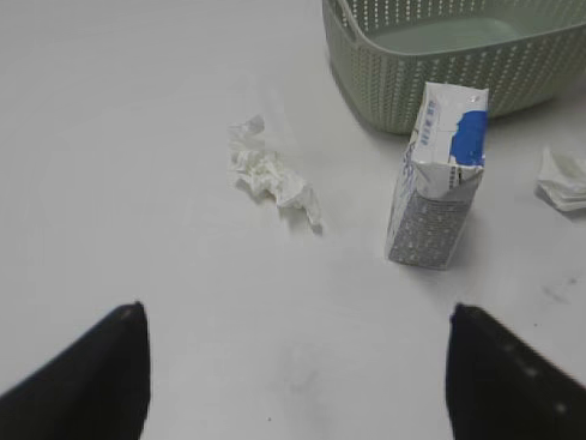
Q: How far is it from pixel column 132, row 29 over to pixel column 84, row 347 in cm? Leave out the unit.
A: 50.5
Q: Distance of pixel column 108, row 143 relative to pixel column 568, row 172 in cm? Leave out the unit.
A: 34.6
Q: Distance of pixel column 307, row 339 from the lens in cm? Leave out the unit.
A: 36.6
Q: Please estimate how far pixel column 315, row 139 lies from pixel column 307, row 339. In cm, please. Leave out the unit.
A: 16.9
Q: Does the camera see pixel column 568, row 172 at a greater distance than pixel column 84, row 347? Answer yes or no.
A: yes
